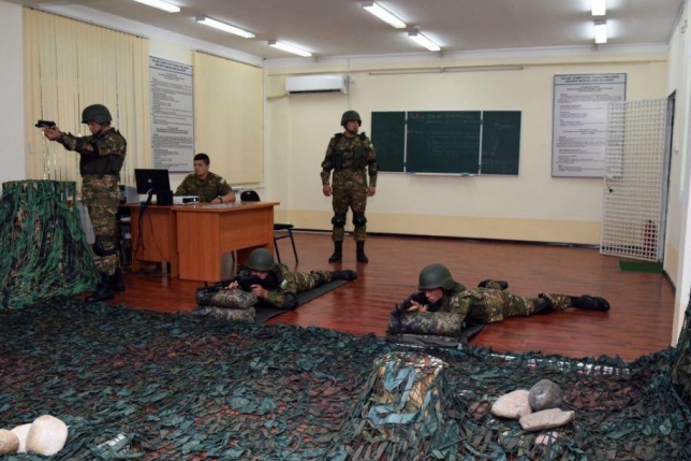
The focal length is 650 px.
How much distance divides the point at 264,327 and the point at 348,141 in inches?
159

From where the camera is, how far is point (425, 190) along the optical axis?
10.7m

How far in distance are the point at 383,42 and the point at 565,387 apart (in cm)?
719

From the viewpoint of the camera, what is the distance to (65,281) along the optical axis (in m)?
5.69

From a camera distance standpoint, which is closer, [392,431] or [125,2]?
[392,431]

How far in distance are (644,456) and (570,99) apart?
8.05m

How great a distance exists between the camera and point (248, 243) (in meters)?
6.80

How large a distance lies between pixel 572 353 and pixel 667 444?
1.42 metres

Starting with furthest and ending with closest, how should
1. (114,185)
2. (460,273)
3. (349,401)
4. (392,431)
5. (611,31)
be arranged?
(611,31) → (460,273) → (114,185) → (349,401) → (392,431)

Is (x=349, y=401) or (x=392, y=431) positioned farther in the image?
(x=349, y=401)

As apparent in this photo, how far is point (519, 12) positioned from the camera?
7.78 metres

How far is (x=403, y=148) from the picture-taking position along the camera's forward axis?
10785 mm

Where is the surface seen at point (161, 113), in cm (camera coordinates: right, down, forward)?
(-243, -154, 862)

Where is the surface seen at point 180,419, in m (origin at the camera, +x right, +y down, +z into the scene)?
(-0.75, 0.86, 2.94)

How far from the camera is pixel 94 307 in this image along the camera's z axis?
16.7 feet

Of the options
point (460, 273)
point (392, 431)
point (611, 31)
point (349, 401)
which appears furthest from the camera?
point (611, 31)

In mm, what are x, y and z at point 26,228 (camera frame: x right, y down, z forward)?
(-2776, -17, 5633)

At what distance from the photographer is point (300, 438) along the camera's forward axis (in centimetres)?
279

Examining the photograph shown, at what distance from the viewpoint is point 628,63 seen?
9546 millimetres

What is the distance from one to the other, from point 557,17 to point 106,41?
17.6 ft

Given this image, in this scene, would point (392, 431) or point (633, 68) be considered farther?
point (633, 68)

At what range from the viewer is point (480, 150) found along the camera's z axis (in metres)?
10.4

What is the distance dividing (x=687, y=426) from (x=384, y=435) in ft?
4.51
